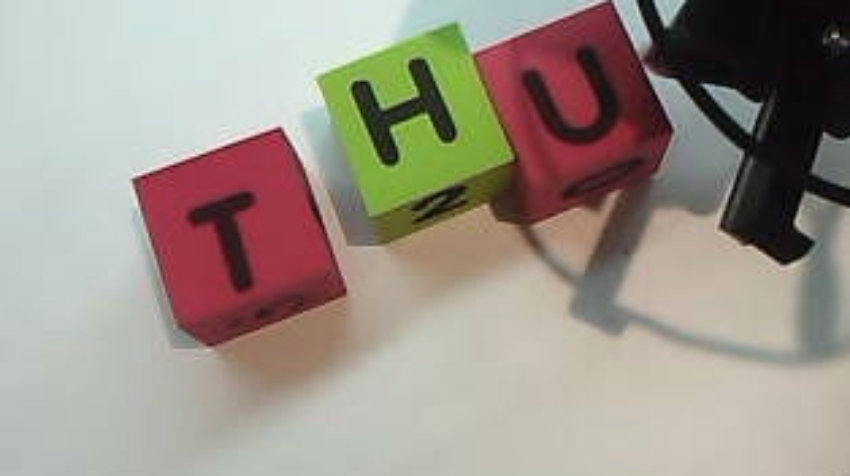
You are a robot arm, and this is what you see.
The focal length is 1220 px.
What's the depth to the lime green block at x=412, y=114?
a. 40 cm
b. 26 cm

a.

How broad is the red block at x=234, y=217?
a. 7 cm
b. 11 cm
c. 5 cm

c.

So how far is the red block at x=234, y=217 from the pinkish-red block at x=569, y=87?
a. 3 cm
b. 6 cm
c. 21 cm
d. 12 cm

d.

Can you tell how far the red block at x=234, y=217 is from the camera?
a. 39 cm
b. 26 cm

a.

How much distance separates the camera from the pinkish-red block at x=569, y=87?
a. 28 cm
b. 20 cm
c. 57 cm
d. 40 cm

d.

